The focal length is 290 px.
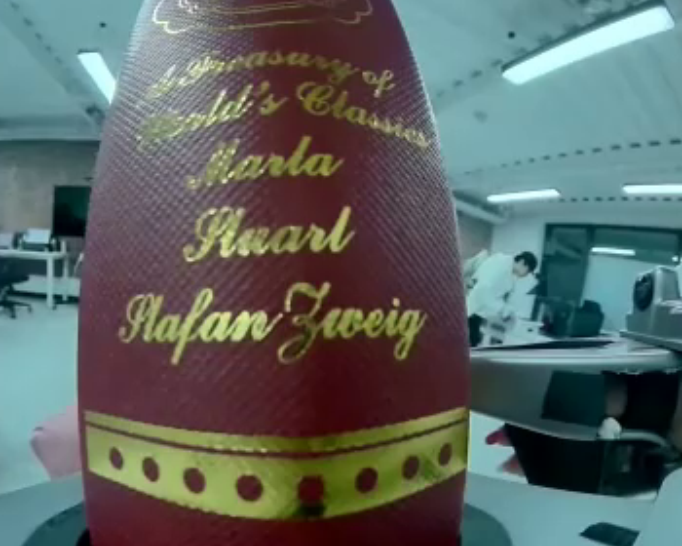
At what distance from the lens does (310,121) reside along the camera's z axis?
0.175 ft

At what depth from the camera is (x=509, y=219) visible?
545.7cm

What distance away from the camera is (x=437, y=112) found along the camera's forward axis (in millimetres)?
3212

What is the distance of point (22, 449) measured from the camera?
0.703 metres

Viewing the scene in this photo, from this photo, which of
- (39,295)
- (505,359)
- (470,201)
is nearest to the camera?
(505,359)

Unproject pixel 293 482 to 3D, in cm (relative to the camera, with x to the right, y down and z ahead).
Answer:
(-0.6, 3.3, 3.9)

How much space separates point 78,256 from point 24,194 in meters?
1.342

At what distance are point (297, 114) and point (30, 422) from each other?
1.986 m

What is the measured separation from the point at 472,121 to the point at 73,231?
5.022 m

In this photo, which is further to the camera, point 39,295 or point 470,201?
point 470,201

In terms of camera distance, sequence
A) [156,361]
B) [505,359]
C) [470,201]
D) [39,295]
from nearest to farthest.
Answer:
[156,361], [505,359], [39,295], [470,201]

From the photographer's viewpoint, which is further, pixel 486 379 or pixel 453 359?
pixel 486 379

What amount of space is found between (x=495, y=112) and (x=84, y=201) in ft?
16.092

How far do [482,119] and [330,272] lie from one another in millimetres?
3954

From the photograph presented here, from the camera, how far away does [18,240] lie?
247.1 centimetres

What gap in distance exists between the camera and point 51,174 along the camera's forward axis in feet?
9.081

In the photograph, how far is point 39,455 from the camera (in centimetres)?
30.7

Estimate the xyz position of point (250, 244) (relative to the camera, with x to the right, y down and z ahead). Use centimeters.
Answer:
(-1.4, -0.5, 4.6)

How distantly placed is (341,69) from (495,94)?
348.8cm

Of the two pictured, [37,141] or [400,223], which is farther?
[37,141]

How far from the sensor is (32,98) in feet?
6.964

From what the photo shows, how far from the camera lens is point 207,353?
0.042 meters

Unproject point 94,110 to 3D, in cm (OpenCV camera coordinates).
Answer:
(-278.3, -211.8, 255.7)
